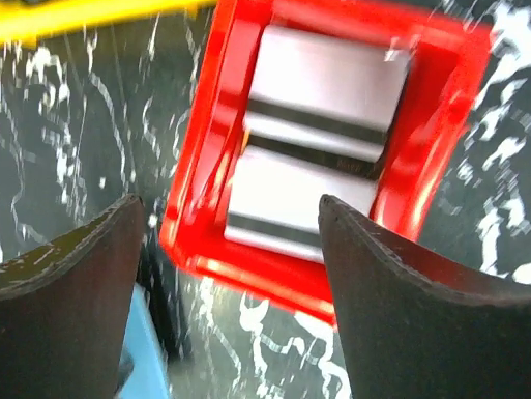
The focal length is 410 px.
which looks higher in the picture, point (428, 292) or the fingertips the fingertips
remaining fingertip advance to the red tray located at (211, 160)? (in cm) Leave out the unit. 6.5
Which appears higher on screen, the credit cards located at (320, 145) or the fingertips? the credit cards located at (320, 145)
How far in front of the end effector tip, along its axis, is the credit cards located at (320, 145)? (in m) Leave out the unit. 0.084
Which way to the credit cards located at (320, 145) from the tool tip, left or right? right
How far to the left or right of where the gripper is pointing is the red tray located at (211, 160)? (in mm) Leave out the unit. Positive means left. 12
